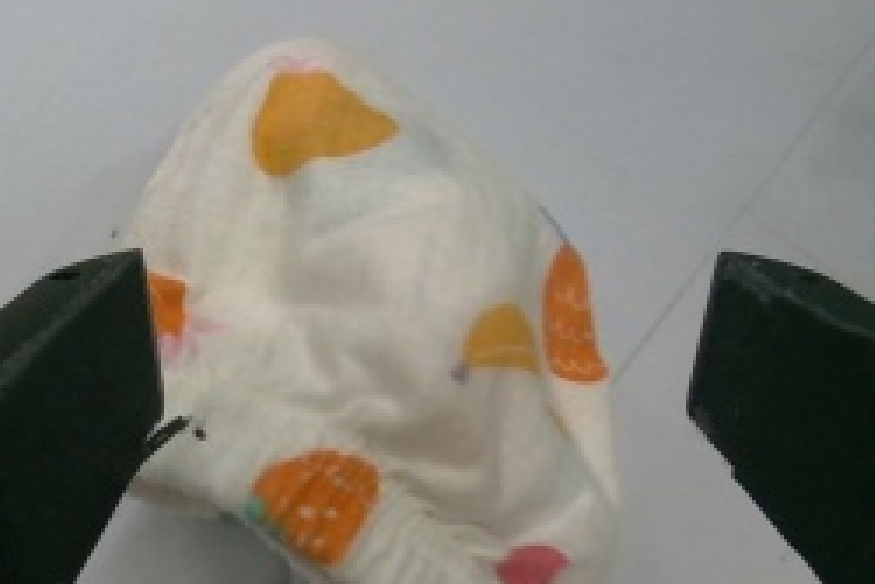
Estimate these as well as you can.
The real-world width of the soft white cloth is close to 11 cm.
